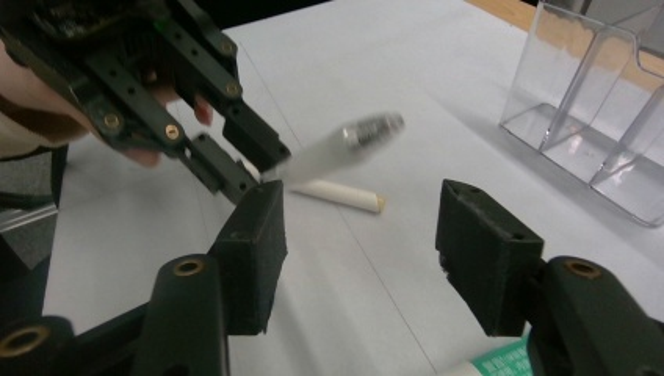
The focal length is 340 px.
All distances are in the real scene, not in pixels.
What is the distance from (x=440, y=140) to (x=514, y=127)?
58 millimetres

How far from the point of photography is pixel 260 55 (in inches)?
15.82

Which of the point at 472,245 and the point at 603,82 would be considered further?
the point at 603,82

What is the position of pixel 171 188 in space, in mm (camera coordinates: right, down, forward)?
(-128, 0, 273)

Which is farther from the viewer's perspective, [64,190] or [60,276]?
[64,190]

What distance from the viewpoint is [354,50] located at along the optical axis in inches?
15.40

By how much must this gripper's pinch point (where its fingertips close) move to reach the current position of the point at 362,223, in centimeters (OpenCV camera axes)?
(1.3, 1.6, 12.2)

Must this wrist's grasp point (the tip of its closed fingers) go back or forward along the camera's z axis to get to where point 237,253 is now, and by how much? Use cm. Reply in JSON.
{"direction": "back", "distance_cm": 4.2}

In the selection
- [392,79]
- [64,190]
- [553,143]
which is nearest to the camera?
[553,143]

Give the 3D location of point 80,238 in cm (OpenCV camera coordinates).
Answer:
(-18.4, 3.7, 24.8)

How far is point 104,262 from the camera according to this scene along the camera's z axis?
23.2 centimetres

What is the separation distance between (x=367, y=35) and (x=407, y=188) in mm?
248

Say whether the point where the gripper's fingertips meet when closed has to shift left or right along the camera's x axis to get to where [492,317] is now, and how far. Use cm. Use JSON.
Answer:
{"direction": "right", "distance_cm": 2.7}

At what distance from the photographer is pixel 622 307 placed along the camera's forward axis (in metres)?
0.06

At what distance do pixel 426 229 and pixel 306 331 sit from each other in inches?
3.95

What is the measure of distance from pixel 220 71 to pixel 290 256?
12.1 centimetres

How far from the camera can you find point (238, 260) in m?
0.07

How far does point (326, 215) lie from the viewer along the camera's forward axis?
24.1cm

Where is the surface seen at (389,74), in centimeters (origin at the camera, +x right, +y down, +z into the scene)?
(6.1, -11.9, 35.3)

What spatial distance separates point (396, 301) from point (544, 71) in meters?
0.18

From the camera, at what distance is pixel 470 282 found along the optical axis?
0.09 meters

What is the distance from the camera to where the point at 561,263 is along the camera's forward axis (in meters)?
0.07

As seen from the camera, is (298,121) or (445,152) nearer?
(445,152)

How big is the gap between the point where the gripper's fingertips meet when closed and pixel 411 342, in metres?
0.11

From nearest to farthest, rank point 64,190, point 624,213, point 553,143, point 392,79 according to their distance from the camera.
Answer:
point 624,213 < point 553,143 < point 64,190 < point 392,79

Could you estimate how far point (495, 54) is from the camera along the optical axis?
362 millimetres

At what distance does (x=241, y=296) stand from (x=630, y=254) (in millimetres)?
235
